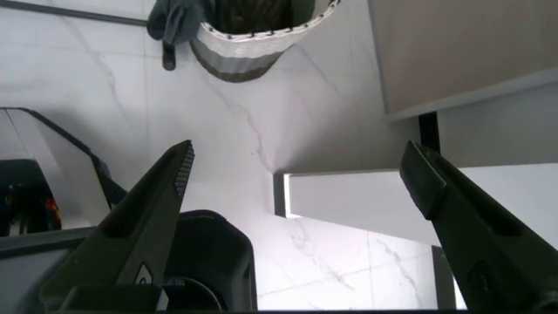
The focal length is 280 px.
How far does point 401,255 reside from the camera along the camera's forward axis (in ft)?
3.922

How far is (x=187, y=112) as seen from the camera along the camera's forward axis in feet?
2.987

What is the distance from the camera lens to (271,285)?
96.9cm

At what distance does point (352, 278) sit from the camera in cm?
109.4

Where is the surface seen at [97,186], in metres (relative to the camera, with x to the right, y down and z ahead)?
(-0.382, 0.066, 0.604)

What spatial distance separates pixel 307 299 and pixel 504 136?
3.008 feet

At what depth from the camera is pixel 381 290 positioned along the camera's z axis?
1.143m

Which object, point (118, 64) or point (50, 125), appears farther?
point (118, 64)

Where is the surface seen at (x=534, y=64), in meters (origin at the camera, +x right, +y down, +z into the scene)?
(0.742, -0.261, 0.788)

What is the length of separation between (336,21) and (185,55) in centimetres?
67.3

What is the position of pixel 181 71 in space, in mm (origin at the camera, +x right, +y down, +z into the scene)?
(-300, -271, 910)

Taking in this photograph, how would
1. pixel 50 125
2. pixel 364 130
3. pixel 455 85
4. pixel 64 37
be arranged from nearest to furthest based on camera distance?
pixel 50 125 → pixel 64 37 → pixel 455 85 → pixel 364 130

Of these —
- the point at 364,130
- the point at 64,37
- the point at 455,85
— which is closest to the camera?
the point at 64,37

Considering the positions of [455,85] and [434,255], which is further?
[434,255]

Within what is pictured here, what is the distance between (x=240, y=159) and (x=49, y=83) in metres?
0.579

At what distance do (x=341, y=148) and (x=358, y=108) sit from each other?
0.198m

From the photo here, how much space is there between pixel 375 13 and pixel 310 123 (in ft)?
1.987

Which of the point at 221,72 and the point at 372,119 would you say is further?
the point at 372,119

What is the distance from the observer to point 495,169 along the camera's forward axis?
40.5 cm

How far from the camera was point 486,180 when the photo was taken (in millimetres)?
416

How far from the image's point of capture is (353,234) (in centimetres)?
111.2

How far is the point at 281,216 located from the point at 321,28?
0.775 meters

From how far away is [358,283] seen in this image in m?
1.103
